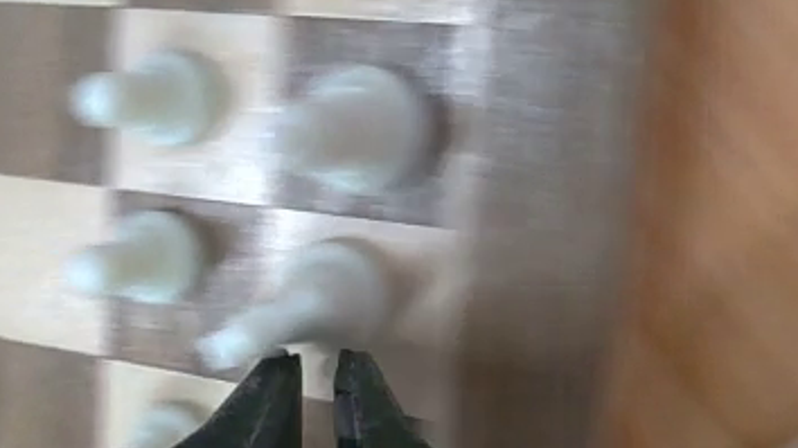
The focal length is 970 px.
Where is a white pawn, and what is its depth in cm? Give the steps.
Position in the image: (156, 102)
Endpoints: (146, 59), (146, 138)
Span in the image = 138 - 59 = 79 px
Actual span ≈ 1.3 cm
Distance from the camera = focal length * actual span / span in the image = 970 * 1.3 / 79 = 16.0 cm
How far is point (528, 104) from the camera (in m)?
0.144
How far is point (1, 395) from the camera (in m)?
0.184
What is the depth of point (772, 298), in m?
0.157
